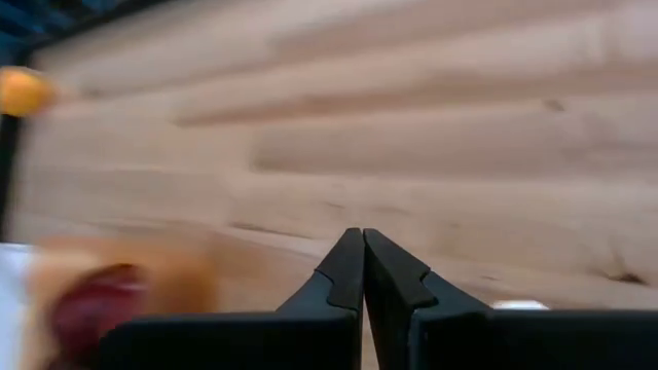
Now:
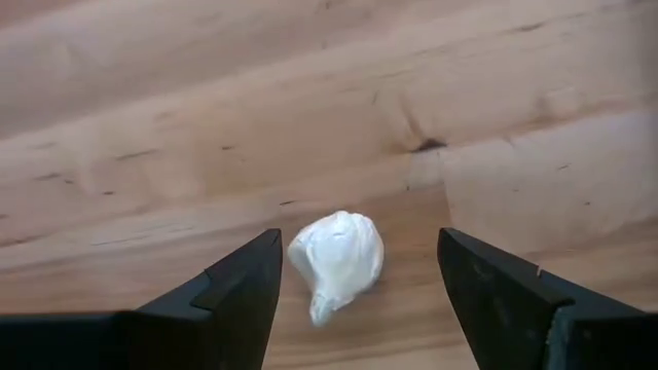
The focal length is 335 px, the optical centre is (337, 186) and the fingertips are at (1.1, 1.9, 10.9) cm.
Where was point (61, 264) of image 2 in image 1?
[307, 257]
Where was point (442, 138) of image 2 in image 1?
[645, 277]
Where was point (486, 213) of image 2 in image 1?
out of view
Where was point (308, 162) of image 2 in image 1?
[514, 256]
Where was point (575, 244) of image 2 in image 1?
out of view
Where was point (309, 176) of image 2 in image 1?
[511, 265]
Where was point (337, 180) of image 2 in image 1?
[535, 277]
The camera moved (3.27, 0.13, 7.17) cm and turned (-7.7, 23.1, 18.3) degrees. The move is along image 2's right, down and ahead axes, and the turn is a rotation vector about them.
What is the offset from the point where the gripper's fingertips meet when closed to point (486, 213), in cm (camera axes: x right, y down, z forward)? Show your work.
Match in image 1: out of view, so can't triangulate
Estimated depth ~ 12.3 cm
Right of the camera = (x - centre x) * depth / focal length = (486 - 337) * 12.3 / 335 = 5.5 cm
Down from the camera = (y - centre y) * depth / focal length = (213 - 186) * 12.3 / 335 = 1.0 cm
Offset = (right, down, depth) - fingertips = (5.5, 1.0, 12.3) - (1.1, 1.9, 10.9) = (4.4, -0.9, 1.4) cm
Would the fingertips close on that exact spot? no
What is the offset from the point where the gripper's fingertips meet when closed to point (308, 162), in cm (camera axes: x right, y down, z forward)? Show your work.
Match in image 1: (514, 256)
Lens distortion: small
Corrected for the turn = (514, 256) rotated by (7.7, -23.1, -18.3) degrees = (370, 173)
Disparity in x = 370 - 308 = 62 px
Pixels from centre = 370 - 337 = 33 px
Depth = (focal length * move right - pixels from centre * move ahead) / disparity = (335 * 3.27 - 33 * 7.17) / 62 = (1095.45 - 236.61) / 62 = 858.84 / 62 = 13.9 cm
Right of the camera = (x - centre x) * depth / focal length = (308 - 337) * 13.9 / 335 = -1.2 cm
Down from the camera = (y - centre y) * depth / focal length = (162 - 186) * 13.9 / 335 = -1.0 cm
Offset = (right, down, depth) - fingertips = (-1.2, -1.0, 13.9) - (1.1, 1.9, 10.9) = (-2.3, -2.9, 3.0) cm
Would the fingertips close on that exact spot? no
